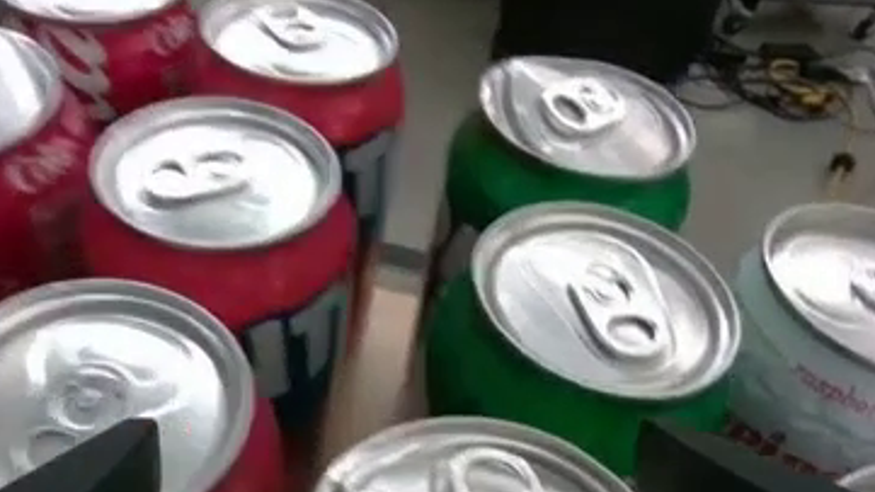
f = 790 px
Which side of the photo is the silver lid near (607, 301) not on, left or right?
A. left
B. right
A. left

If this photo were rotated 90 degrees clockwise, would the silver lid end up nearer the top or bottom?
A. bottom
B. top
A. bottom

